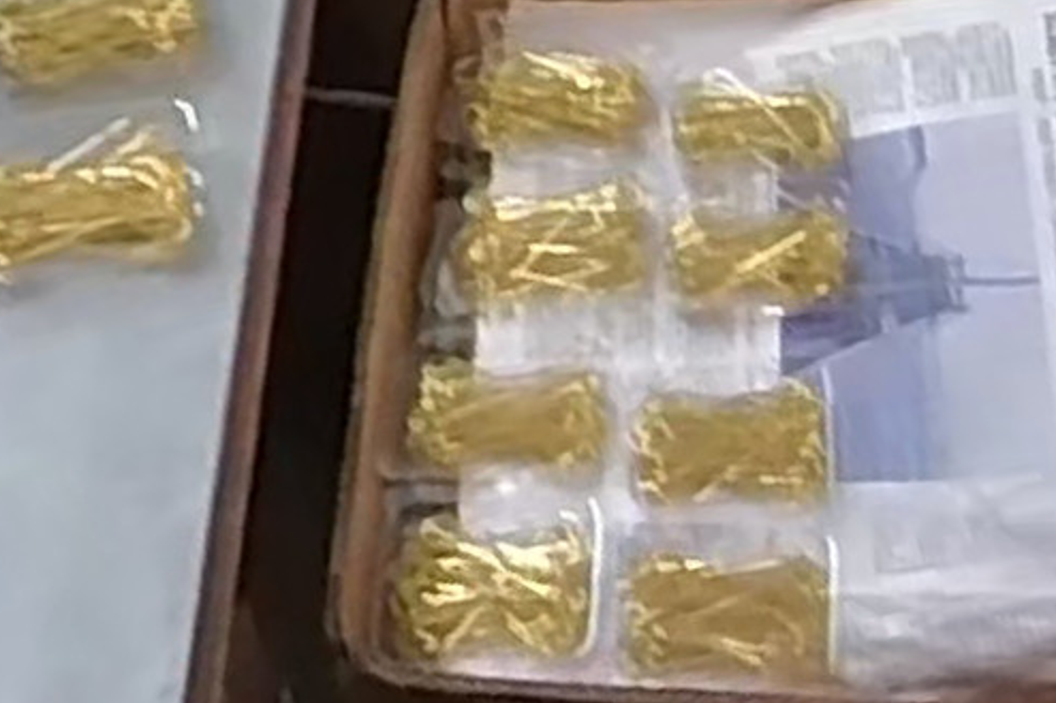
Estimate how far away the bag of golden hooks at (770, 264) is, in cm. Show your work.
Edge pixels: (668, 257), (849, 257)
True span ~ 7.5 cm
Span in the image = 849 - 668 = 181 px
Focal length ~ 1690 px
Distance = focal length * true span / span in the image = 1690 * 7.5 / 181 = 70.0 cm
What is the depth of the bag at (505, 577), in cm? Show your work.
Edge pixels: (390, 587), (592, 587)
True span ~ 7.2 cm
Span in the image = 592 - 390 = 202 px
Distance = focal length * true span / span in the image = 1690 * 7.2 / 202 = 60.2 cm
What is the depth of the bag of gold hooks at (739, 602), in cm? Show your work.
Edge pixels: (622, 618), (833, 618)
True span ~ 7.6 cm
Span in the image = 833 - 622 = 211 px
Distance = focal length * true span / span in the image = 1690 * 7.6 / 211 = 60.9 cm
